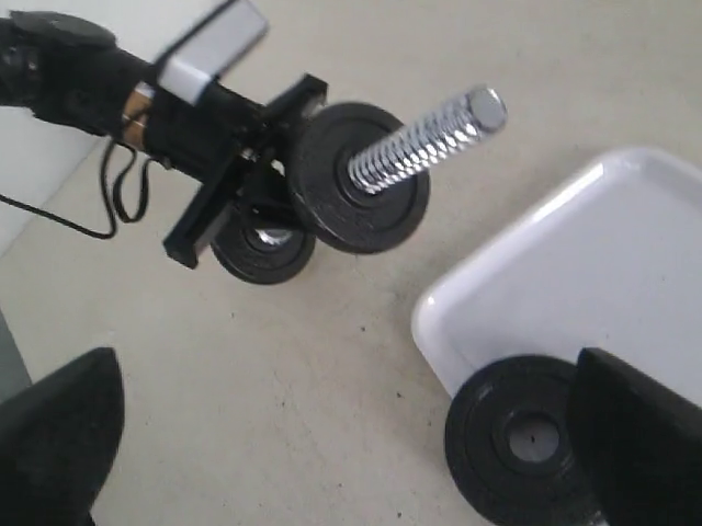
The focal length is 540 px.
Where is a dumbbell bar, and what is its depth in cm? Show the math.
Position in the image: (422, 144)
Edges: (417, 121), (438, 162)
Apparent size = √((438 − 417)² + (162 − 121)²) = 46 px
Actual size ≈ 2.1 cm
Depth = focal length × actual size / apparent size = 540 × 2.1 / 46 = 24.7 cm
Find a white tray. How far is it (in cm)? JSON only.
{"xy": [625, 263], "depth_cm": 32.4}
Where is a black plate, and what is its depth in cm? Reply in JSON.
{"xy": [524, 445], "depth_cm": 28.6}
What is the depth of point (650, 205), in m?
0.336
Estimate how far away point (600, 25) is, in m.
0.456
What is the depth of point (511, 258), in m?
0.367
